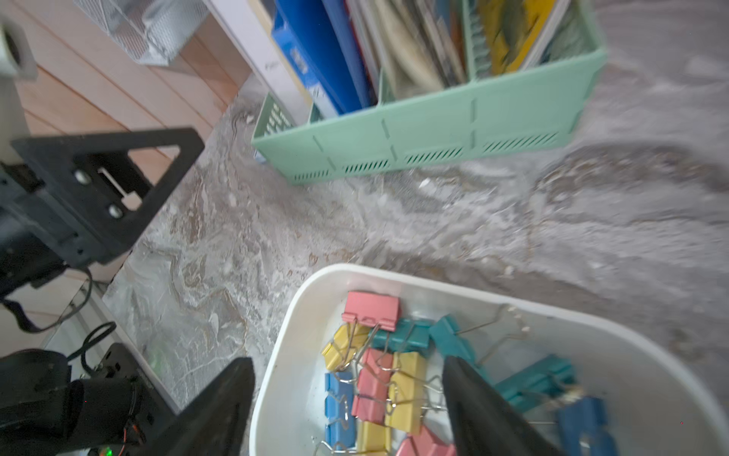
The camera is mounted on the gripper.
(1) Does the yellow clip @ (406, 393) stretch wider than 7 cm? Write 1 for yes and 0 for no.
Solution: 0
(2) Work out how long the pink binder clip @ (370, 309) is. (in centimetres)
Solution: around 4.9 cm
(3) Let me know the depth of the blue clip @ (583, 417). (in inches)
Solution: around 6.2 in
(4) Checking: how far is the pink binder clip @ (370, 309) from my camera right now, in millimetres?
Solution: around 229 mm
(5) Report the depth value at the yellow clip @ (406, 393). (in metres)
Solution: around 0.199 m
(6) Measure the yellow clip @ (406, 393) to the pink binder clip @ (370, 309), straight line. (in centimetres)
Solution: around 6.5 cm
